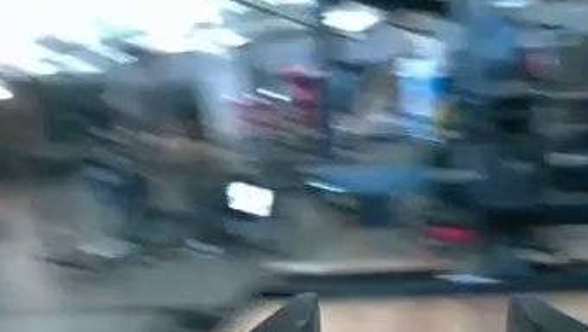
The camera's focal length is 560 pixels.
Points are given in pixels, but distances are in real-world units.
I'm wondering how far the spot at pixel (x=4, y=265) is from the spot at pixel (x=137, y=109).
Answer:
~1.35 meters
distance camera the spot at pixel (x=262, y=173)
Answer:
~3.57 meters
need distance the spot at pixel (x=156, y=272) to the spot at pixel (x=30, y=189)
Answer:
~1.17 meters
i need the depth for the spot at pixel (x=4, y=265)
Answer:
~3.82 meters
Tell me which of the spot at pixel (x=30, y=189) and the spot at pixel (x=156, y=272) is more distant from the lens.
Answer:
the spot at pixel (x=30, y=189)
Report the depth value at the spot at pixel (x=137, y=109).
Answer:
~3.65 meters
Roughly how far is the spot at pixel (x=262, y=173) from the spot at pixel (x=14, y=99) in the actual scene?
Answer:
~1.60 meters
